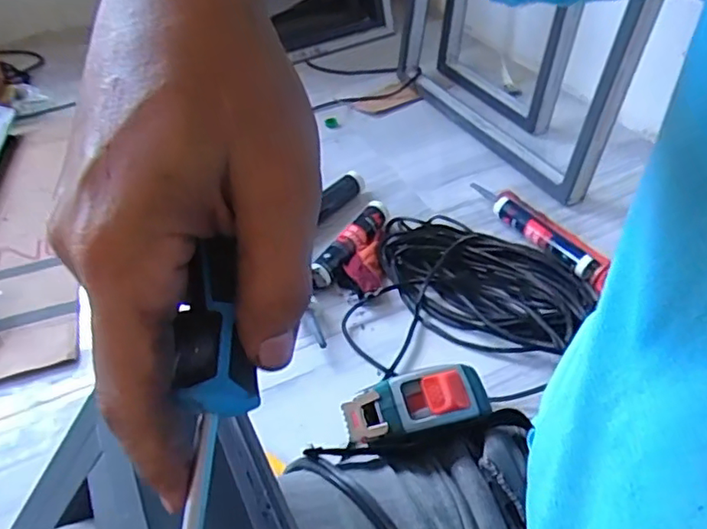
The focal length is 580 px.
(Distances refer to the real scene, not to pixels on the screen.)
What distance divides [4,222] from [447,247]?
874 mm

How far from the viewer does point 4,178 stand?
1288mm

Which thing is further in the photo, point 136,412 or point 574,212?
point 574,212

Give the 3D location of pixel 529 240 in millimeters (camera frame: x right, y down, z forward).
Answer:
(312, -43, 1038)

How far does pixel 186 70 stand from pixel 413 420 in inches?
9.70

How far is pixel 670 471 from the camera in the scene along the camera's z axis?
0.682 feet

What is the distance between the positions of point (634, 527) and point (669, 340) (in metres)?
0.070

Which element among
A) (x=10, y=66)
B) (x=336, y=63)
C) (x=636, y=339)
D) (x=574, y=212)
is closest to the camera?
(x=636, y=339)

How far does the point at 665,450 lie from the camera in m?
0.213

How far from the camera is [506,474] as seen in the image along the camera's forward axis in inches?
12.28

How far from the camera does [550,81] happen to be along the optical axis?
1263 mm

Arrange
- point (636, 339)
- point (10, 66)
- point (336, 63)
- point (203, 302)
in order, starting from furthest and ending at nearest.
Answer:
point (10, 66) > point (336, 63) > point (636, 339) > point (203, 302)

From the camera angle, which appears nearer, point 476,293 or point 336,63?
point 476,293

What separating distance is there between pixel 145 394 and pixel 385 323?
0.783 m

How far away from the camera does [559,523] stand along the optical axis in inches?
9.76

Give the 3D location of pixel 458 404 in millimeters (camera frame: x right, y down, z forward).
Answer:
(62, 82, 343)

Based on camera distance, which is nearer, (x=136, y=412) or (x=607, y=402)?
(x=136, y=412)

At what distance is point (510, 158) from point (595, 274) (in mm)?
376

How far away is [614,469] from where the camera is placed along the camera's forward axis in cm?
23.2

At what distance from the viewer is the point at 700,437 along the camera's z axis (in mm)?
203

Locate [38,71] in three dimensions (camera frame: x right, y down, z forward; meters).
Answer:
(-0.903, -0.554, 1.674)

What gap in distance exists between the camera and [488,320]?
2.981 feet

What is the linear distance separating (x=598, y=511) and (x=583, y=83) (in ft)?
3.975
